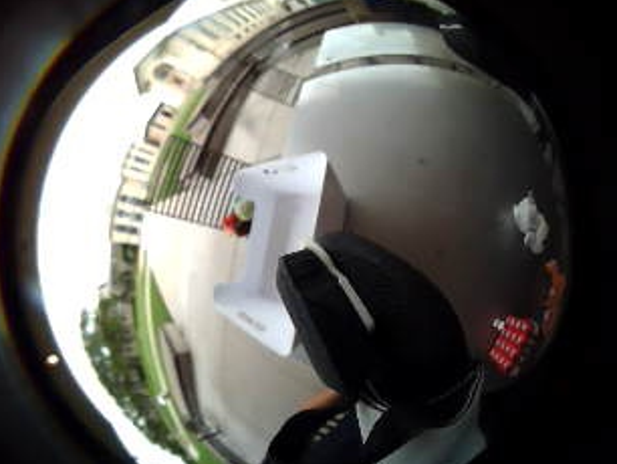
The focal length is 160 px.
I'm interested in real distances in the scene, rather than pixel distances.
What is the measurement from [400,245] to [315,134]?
1.546 ft

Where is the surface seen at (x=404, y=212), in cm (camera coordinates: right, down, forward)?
(22.9, -4.2, 34.8)

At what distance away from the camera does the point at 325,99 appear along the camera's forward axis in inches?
22.04

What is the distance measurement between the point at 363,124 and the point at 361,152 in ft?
0.406

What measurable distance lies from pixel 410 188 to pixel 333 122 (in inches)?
14.36

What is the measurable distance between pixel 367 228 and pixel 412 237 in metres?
0.106

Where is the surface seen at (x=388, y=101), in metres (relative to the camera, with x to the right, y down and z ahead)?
(0.310, -0.447, 0.422)

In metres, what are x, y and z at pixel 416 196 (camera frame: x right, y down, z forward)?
(0.264, -0.080, 0.341)

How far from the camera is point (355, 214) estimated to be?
0.401 m

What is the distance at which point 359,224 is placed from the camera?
391 mm

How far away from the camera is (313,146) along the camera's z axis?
0.517 meters

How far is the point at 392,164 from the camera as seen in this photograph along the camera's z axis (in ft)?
1.254

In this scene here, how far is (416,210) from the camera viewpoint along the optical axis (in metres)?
0.337

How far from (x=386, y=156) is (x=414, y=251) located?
0.258 metres

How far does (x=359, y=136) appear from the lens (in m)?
0.442

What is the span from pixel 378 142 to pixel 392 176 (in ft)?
0.413

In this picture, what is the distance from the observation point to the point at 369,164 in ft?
1.348

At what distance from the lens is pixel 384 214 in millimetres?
370
